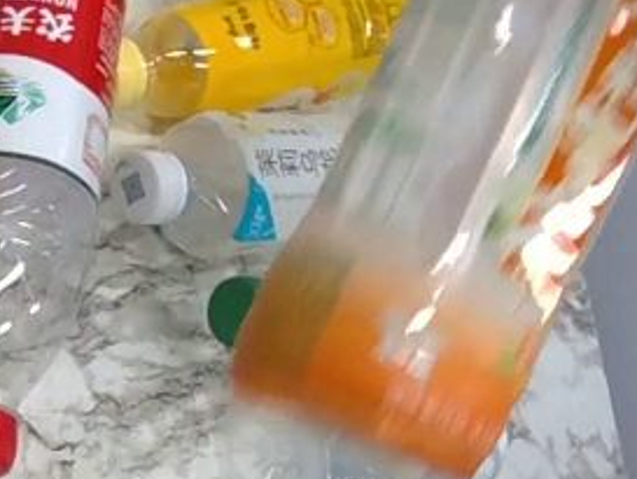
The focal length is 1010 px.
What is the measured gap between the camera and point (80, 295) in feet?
1.269

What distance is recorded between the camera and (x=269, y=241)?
462 mm

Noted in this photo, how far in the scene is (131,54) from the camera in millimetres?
431

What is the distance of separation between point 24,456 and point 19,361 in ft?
0.123

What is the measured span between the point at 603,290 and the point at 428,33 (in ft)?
2.285

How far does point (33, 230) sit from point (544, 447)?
49.3cm

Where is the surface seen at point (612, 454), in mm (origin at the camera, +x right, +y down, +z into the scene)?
(219, 166, 821)

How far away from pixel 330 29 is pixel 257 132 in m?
0.088

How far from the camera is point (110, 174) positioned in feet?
1.483

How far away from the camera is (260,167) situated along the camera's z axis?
440mm

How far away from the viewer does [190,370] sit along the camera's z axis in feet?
1.508

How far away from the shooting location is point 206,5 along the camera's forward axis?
470mm

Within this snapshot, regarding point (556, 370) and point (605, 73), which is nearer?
point (605, 73)

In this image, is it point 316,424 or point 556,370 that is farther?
point 556,370

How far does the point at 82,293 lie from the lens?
1.382 ft

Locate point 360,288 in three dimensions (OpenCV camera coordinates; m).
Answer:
(0.008, 0.011, 0.230)

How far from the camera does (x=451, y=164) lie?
0.235 m

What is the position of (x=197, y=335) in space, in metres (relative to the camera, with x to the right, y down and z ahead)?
(-0.057, 0.044, 0.470)

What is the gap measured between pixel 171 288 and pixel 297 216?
6.5 centimetres

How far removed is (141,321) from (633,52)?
0.256 meters
